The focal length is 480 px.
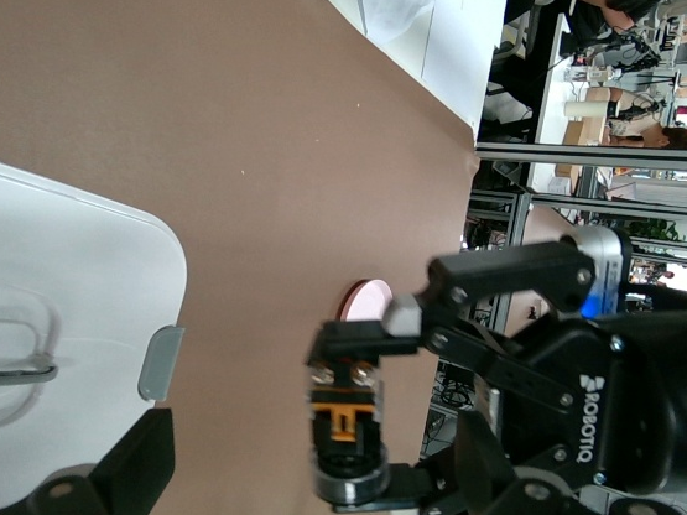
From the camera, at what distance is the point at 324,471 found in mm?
201

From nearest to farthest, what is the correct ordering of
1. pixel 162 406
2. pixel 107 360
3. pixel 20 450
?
pixel 20 450 → pixel 107 360 → pixel 162 406

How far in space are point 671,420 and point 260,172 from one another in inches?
22.28

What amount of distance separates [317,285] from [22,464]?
0.53 m

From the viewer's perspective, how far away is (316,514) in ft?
3.08

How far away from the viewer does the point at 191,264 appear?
1.950ft

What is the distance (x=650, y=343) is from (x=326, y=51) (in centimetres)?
65.9

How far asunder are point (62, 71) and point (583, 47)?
2.22 meters

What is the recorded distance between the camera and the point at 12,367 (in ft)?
1.02

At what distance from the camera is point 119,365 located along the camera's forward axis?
37.2 cm

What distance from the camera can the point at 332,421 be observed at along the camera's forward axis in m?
0.20

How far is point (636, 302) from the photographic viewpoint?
239 millimetres

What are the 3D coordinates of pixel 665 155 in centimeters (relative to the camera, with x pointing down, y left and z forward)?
(-23.5, -74.1, 109.3)

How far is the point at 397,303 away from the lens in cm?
19.9

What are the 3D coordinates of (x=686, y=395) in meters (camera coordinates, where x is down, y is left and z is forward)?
(0.053, -0.131, 0.181)

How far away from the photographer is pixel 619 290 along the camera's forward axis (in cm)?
22.1

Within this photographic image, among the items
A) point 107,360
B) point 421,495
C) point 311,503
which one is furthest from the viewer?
point 311,503

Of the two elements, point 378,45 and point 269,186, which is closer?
point 269,186

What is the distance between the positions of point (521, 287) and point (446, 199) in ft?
3.31

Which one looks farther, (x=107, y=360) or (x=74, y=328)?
(x=107, y=360)

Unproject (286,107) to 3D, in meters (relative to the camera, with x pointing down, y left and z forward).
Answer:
(-0.214, 0.081, 0.680)

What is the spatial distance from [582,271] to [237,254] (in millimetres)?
518

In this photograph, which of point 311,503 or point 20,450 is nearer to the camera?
point 20,450
